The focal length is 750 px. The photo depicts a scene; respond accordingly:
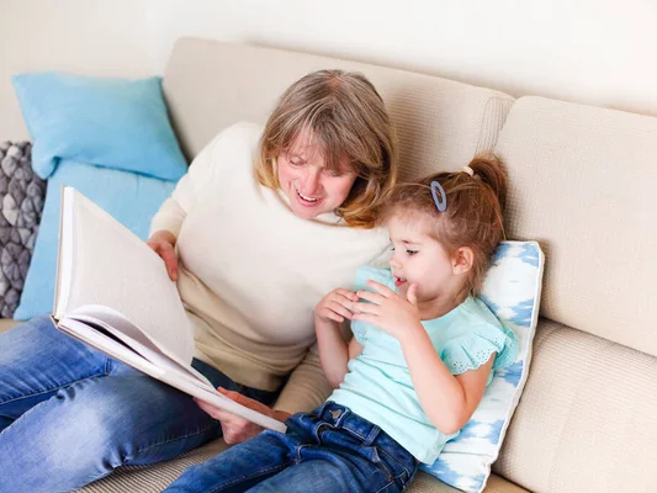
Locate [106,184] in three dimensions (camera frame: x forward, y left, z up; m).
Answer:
(1.95, 0.57, 0.16)

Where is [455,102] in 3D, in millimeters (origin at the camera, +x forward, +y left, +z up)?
(1520, -256, 290)

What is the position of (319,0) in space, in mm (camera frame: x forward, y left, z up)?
(2046, 23, 666)

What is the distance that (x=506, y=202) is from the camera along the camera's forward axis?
1.43 m

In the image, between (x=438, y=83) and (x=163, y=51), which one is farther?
(x=163, y=51)

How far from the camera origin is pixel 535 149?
4.55 feet

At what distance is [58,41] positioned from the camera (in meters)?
2.36

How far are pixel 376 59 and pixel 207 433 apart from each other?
1.03 meters

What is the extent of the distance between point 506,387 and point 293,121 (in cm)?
63

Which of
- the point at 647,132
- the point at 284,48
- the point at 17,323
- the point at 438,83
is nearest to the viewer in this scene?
the point at 647,132

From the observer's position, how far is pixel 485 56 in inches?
66.9

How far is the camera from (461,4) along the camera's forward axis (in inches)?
67.3

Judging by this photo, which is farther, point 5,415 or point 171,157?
point 171,157

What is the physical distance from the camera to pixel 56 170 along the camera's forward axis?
76.9 inches

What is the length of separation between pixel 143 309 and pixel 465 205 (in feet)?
1.90

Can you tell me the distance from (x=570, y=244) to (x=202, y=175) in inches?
32.0

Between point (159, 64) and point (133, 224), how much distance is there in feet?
2.92

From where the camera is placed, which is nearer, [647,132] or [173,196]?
[647,132]

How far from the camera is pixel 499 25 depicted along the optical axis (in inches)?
64.9

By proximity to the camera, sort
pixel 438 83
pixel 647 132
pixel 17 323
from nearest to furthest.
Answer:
1. pixel 647 132
2. pixel 438 83
3. pixel 17 323

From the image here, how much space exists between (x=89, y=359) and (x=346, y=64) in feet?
2.85

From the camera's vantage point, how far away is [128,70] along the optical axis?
101 inches

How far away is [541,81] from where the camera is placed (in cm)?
162
